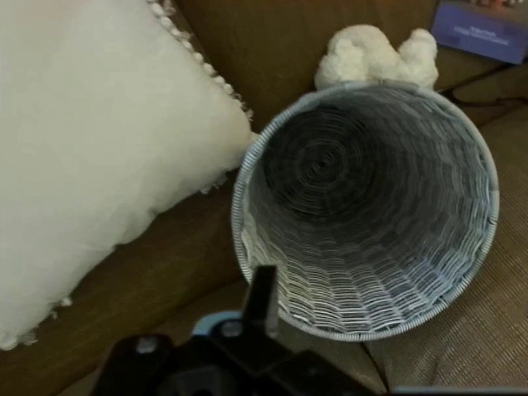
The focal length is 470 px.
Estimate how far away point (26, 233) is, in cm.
50.9
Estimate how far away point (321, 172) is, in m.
0.734
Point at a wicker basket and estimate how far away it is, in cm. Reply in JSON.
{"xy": [365, 213], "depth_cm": 73.2}
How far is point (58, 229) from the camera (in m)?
0.519
